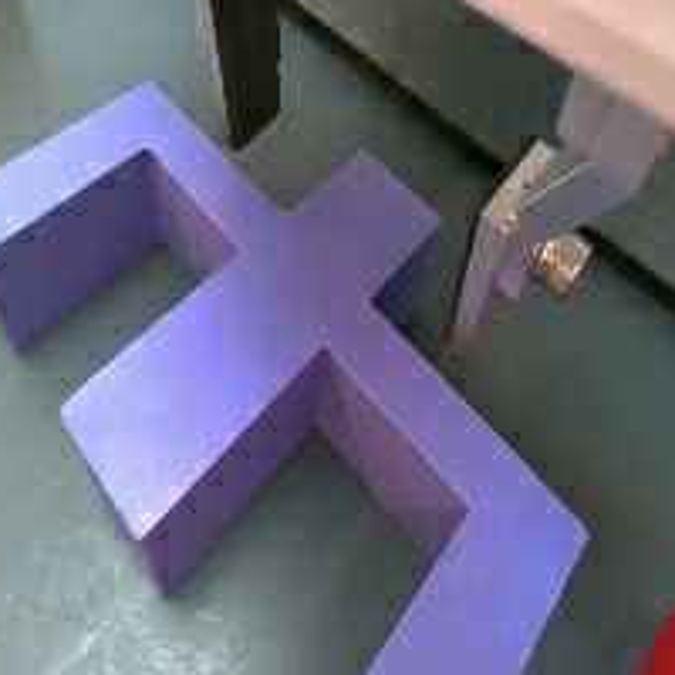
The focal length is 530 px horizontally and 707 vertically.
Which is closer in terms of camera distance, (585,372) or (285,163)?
(585,372)

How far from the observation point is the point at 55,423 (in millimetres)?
142

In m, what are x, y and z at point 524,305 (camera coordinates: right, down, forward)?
(0.062, -0.008, 0.177)

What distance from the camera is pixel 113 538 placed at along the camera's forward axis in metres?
0.13

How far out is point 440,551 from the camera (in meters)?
0.13

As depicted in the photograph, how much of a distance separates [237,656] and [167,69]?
175 mm

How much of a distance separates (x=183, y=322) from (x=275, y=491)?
0.04 m

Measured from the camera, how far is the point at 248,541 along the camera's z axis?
0.437 ft

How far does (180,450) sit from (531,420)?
0.10 metres

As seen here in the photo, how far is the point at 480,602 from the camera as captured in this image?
0.10m

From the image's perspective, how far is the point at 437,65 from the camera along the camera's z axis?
206 mm

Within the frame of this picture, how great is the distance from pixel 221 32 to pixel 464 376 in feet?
0.34

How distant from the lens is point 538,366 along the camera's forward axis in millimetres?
167

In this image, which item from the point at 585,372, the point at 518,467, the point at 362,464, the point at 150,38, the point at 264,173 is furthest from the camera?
the point at 150,38

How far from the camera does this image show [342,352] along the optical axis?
0.411 ft

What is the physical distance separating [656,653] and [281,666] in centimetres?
8.9

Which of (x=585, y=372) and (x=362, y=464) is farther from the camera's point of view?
(x=585, y=372)

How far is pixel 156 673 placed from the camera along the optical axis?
11.8cm

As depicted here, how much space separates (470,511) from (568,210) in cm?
4.9

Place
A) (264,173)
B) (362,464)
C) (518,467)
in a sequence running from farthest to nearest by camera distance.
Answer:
(264,173)
(362,464)
(518,467)

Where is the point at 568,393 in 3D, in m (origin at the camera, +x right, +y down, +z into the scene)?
(0.071, 0.013, 0.163)

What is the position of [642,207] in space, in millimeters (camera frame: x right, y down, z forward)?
(103, -33, 179)

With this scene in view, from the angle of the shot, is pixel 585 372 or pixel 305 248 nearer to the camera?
pixel 305 248
